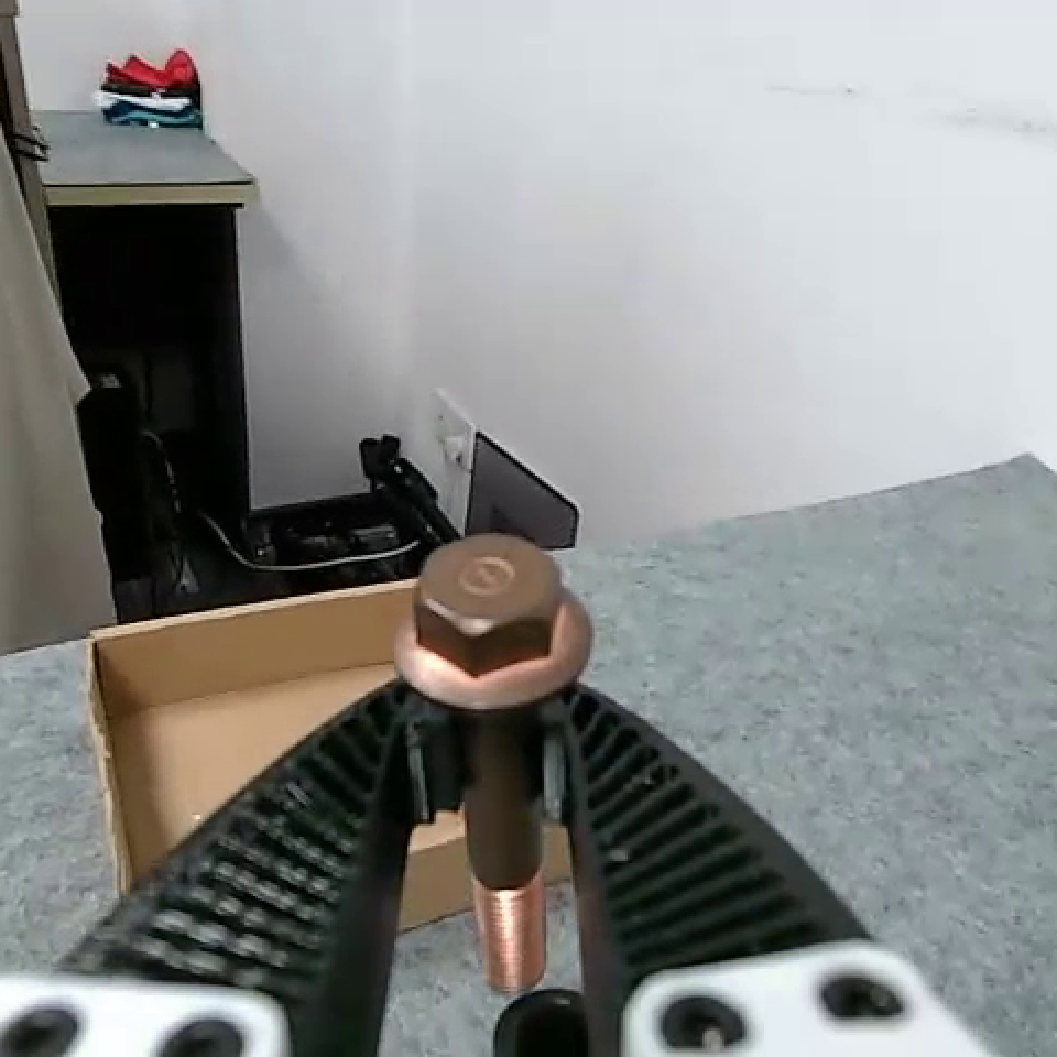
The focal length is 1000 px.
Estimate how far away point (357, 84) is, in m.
1.57
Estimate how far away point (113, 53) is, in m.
1.61
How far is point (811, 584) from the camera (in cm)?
56.1
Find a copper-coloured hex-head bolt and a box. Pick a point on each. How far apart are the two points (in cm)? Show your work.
Copper-coloured hex-head bolt: at (496, 637), depth ~ 11.3 cm
Box: at (203, 694), depth ~ 44.6 cm
Difference across the image ~ 15.5 cm
Depth difference = 44.6 - 11.3 = 33.3 cm
Total distance = sqrt(difference across the image**2 + depth difference**2) = sqrt(15.5**2 + 33.3**2) = 36.7 cm
